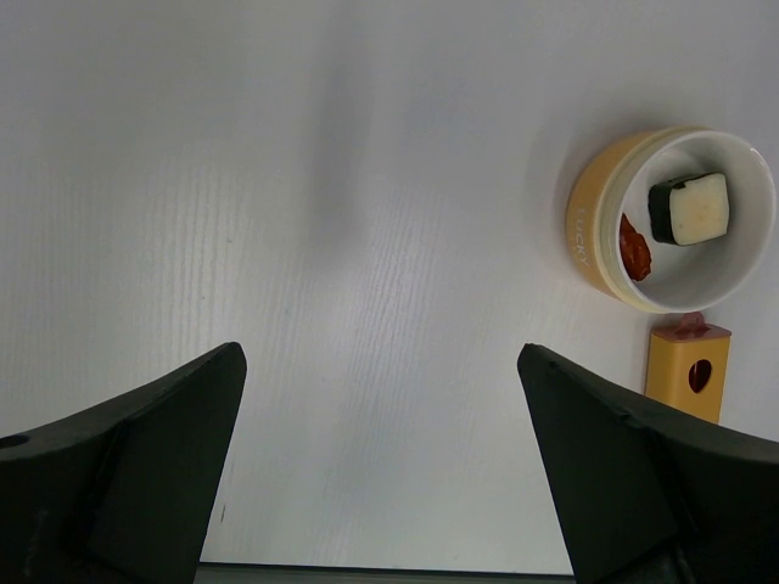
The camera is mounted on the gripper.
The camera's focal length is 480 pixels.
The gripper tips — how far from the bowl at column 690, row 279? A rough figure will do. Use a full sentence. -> The gap from the gripper tips to the bowl at column 690, row 279 is around 0.27 m.
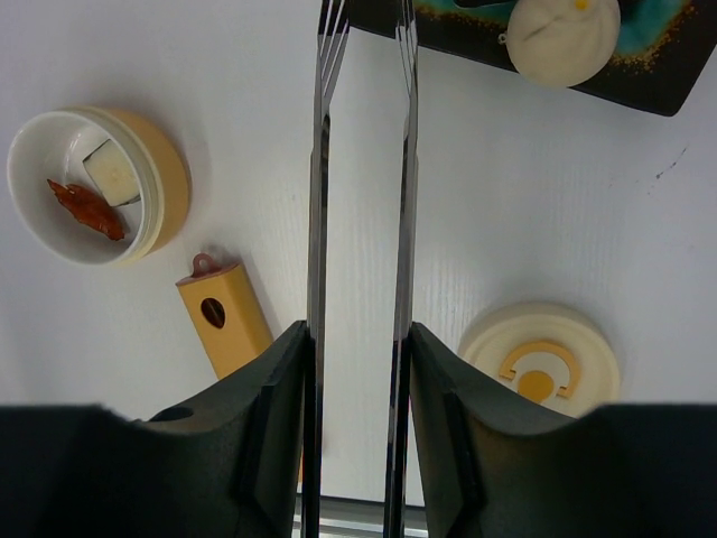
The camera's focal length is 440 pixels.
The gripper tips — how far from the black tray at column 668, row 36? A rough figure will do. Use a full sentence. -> The gap from the gripper tips to the black tray at column 668, row 36 is around 0.25 m.
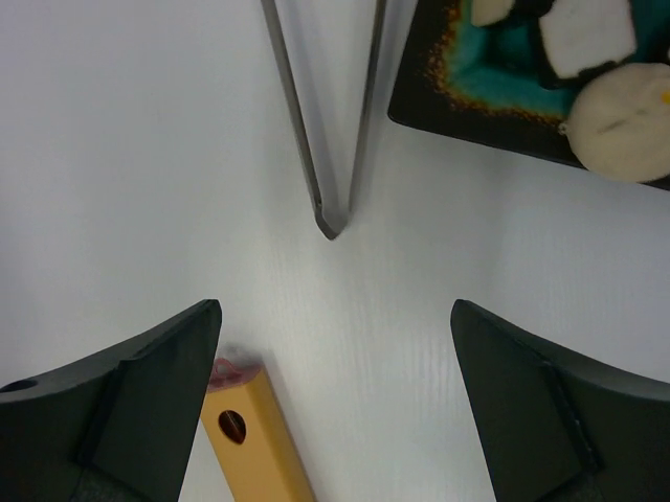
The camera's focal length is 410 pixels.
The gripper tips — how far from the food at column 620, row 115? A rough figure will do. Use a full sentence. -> The gap from the gripper tips to the food at column 620, row 115 is around 0.16 m.
